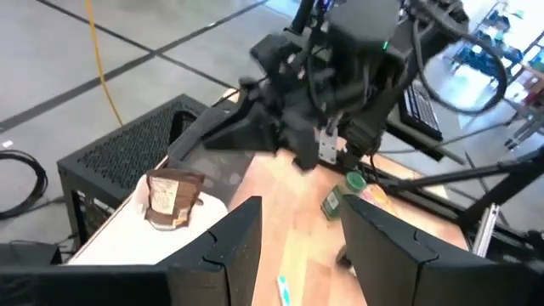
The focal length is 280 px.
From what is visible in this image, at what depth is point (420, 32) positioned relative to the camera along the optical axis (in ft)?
1.24

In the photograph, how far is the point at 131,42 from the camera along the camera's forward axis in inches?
99.90

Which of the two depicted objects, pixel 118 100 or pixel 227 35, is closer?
pixel 118 100

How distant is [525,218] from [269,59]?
3486 millimetres

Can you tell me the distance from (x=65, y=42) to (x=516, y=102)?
231.84 inches

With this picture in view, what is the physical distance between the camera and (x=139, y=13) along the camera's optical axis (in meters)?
3.01

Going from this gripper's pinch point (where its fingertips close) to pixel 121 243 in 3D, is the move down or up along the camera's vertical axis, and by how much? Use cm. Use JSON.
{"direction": "down", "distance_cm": 10.9}

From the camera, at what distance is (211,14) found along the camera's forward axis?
374.2 centimetres

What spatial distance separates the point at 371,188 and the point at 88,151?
2.667 feet

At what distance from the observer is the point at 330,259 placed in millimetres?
514

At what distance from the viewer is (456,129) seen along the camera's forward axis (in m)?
1.06

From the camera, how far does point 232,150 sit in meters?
0.31

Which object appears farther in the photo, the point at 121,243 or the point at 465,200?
the point at 465,200

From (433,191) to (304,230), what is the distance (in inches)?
19.18

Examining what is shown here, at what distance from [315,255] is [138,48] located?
2.67 m

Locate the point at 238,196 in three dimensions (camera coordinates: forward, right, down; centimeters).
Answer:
(54.8, -7.1, 8.1)

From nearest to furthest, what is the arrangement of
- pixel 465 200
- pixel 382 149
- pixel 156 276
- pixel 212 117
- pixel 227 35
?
pixel 156 276
pixel 212 117
pixel 382 149
pixel 465 200
pixel 227 35

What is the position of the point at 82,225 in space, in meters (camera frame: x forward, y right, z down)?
(0.942, -0.664, 0.240)

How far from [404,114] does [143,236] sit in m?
0.89

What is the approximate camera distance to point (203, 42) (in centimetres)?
301.4

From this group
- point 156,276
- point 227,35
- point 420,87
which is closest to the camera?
point 156,276

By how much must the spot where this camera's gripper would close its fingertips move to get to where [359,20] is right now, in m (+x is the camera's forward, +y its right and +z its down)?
(0.148, 0.071, -0.147)

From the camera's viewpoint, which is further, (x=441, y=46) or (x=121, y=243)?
(x=441, y=46)

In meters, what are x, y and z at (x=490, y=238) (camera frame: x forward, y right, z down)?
(0.734, 0.583, 0.222)

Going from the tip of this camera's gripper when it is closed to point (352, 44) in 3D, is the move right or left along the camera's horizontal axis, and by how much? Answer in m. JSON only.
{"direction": "right", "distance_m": 0.063}

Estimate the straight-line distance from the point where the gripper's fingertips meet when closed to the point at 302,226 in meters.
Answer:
0.46

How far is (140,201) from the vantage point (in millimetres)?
416
